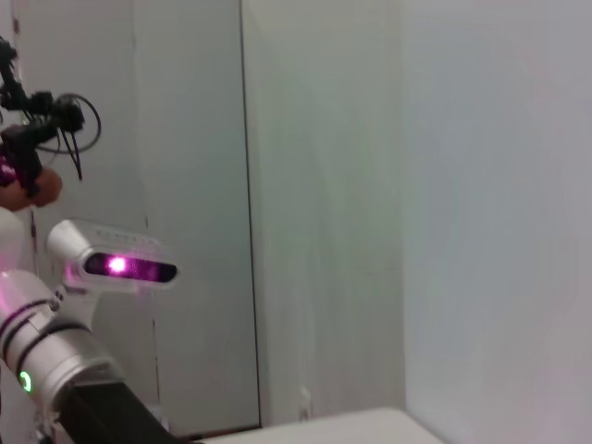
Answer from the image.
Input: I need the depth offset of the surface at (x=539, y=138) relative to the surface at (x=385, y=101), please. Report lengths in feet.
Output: -1.9 ft
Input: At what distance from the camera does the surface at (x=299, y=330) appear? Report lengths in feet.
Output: 5.7 ft
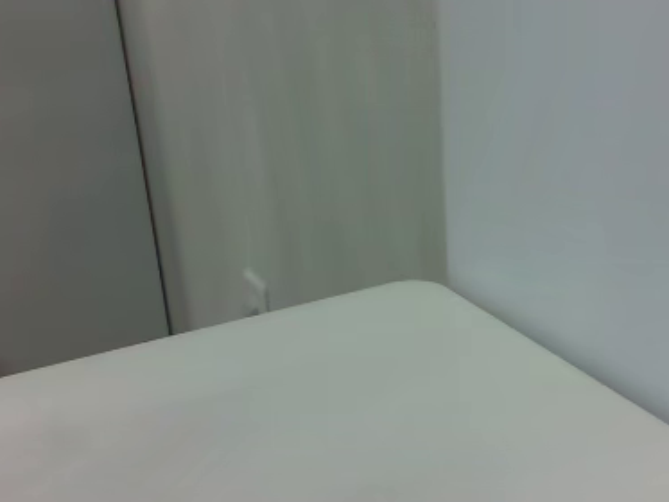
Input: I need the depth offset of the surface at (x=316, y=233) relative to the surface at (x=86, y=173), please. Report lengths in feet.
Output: -2.4 ft
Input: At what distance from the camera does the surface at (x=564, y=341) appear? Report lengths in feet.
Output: 2.2 ft
